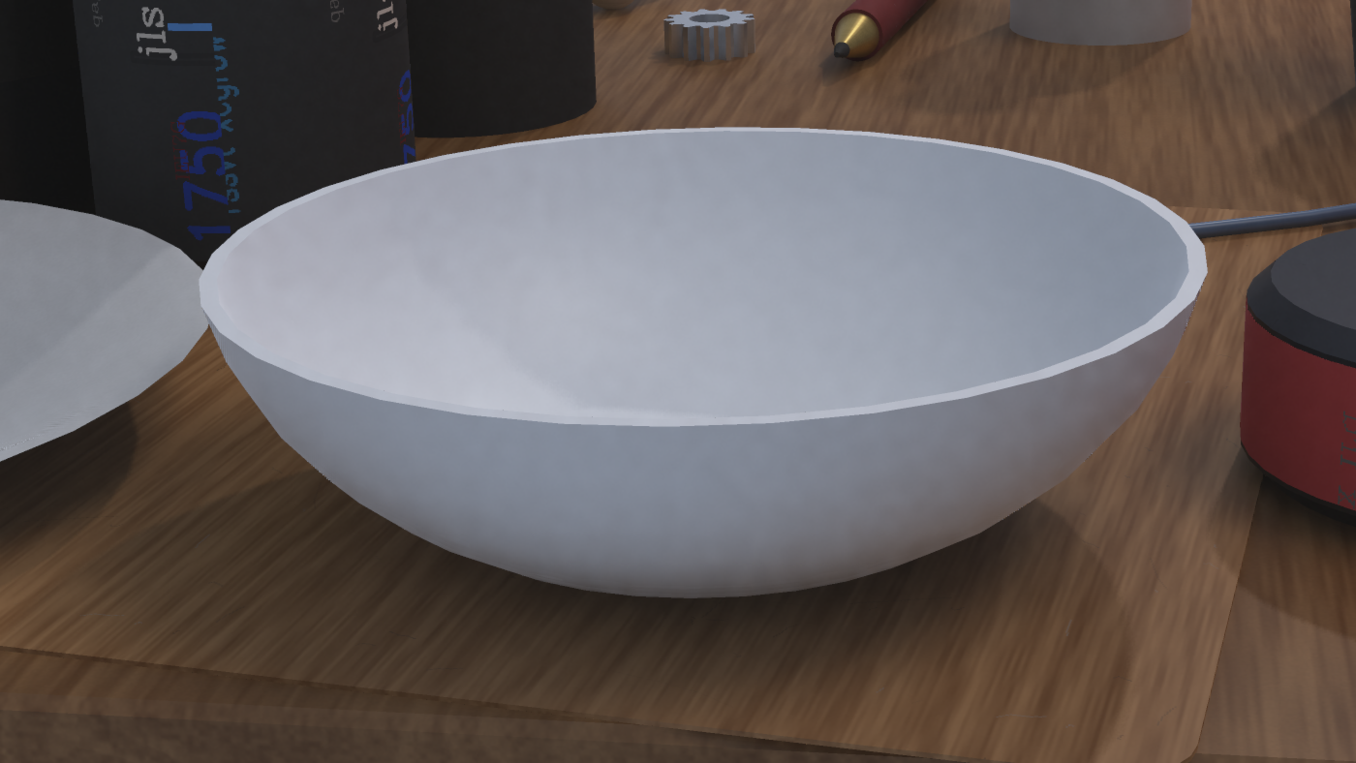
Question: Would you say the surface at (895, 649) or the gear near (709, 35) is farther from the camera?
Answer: The gear near (709, 35) is further.

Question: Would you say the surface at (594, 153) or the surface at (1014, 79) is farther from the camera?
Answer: The surface at (1014, 79) is further.

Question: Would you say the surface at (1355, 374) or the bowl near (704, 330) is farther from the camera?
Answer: The bowl near (704, 330) is further.

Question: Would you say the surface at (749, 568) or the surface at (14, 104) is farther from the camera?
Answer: The surface at (14, 104) is further.

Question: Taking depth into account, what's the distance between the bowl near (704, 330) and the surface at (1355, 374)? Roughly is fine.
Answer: They're about 0.13 metres apart.

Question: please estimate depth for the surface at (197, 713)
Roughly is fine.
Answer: I'd estimate 0.39 metres.

